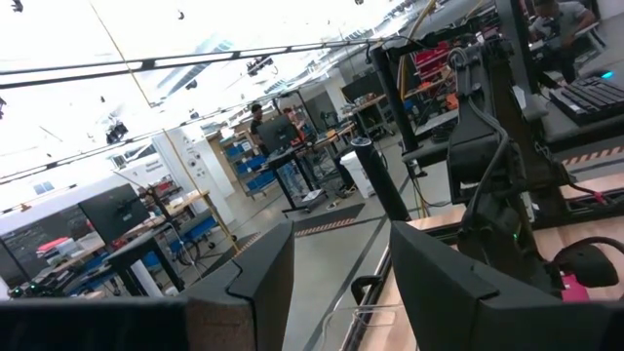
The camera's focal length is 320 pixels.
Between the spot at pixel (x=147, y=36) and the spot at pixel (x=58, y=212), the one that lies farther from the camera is the spot at pixel (x=58, y=212).
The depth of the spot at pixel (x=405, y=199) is 3.6 m.
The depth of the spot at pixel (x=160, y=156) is 5.3 m.
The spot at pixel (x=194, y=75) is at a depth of 5.2 m.
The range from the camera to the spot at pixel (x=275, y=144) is 4.6 m.
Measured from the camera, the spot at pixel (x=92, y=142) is 4.9 m away.
